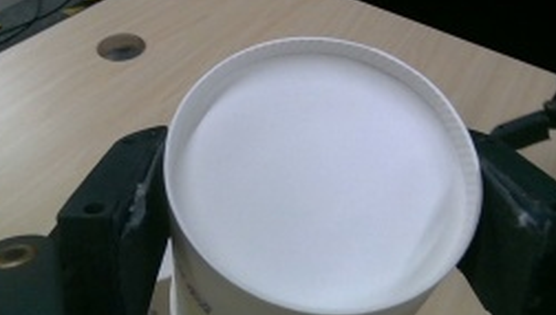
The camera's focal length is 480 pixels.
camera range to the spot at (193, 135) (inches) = 3
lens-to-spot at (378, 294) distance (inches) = 3
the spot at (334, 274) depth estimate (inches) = 3
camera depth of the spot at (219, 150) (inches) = 3
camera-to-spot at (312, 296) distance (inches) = 3
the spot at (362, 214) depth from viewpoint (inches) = 3
